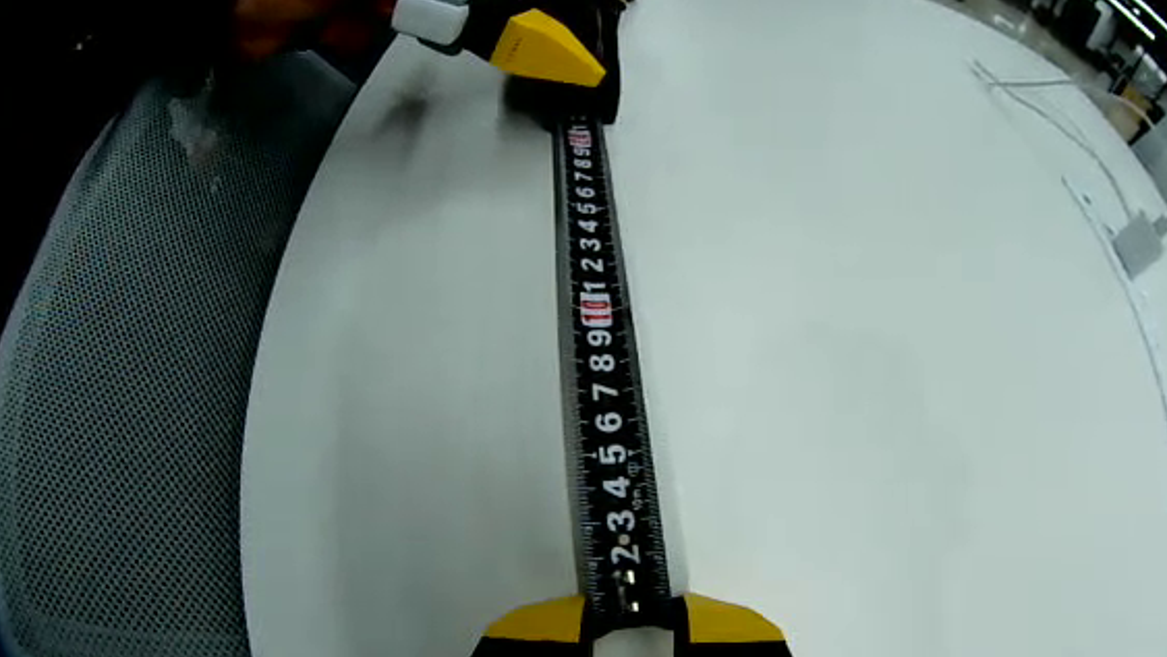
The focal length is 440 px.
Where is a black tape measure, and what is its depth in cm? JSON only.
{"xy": [614, 488], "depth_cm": 11.4}
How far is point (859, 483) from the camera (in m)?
0.132
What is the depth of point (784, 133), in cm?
18.8
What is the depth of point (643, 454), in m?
0.119
